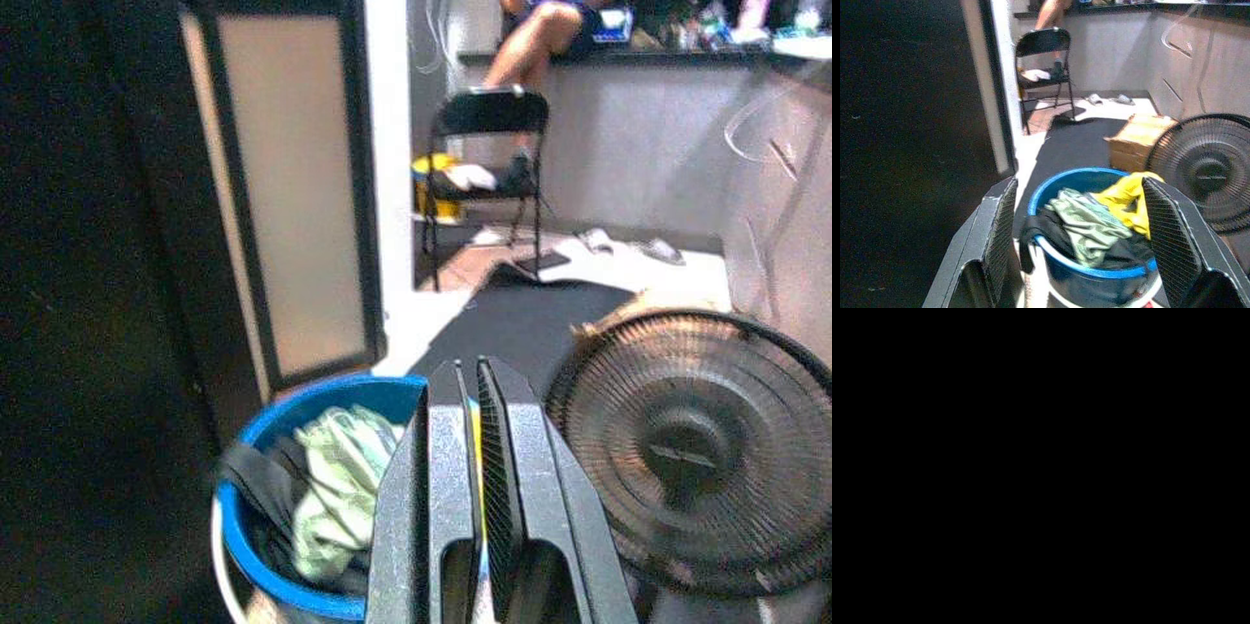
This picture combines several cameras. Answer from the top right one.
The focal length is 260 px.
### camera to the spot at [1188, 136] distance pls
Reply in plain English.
Around 69.7 cm.

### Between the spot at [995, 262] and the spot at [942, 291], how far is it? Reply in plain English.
Looks like 1.9 cm.

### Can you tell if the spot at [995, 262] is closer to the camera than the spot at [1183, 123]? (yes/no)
Yes

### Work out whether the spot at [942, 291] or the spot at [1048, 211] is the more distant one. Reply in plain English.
Farther: the spot at [1048, 211]

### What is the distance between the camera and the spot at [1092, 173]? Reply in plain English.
It's about 68.5 cm away.

